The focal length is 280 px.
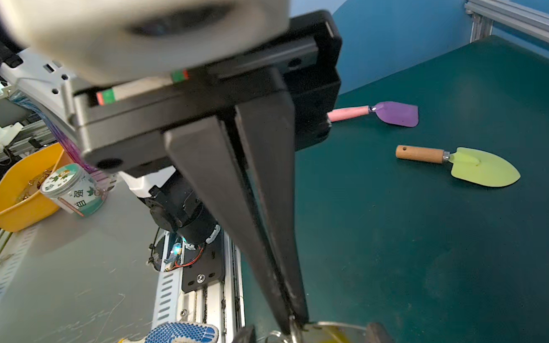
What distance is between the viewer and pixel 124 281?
53.4 centimetres

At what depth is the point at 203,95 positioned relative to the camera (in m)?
0.095

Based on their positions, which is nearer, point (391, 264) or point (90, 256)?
point (391, 264)

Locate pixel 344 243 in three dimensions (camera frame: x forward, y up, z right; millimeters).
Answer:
(428, -104, 111)

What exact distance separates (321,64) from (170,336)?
430mm

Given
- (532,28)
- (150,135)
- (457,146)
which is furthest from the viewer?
(532,28)

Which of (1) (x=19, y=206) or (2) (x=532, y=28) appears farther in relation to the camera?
(1) (x=19, y=206)

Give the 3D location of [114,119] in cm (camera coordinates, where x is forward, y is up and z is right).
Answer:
(9.6, 1.6, -5.0)

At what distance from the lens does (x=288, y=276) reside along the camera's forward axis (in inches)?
3.88

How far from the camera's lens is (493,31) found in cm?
65.6

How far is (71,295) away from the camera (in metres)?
0.552

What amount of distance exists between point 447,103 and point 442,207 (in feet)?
0.847

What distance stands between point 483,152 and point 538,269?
0.625 feet

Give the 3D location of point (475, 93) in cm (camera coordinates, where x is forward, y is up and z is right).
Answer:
(54.3, 15.1, 42.0)

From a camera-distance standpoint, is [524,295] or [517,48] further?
[517,48]

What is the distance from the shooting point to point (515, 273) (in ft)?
1.035

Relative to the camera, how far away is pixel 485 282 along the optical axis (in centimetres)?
32.2

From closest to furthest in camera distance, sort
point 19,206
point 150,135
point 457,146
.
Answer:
1. point 150,135
2. point 457,146
3. point 19,206

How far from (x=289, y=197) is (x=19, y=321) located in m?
0.687

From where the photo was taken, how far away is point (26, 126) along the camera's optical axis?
1203 millimetres

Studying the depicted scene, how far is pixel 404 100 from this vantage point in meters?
0.605

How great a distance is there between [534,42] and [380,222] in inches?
21.32

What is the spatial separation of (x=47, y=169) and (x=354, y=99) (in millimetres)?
880
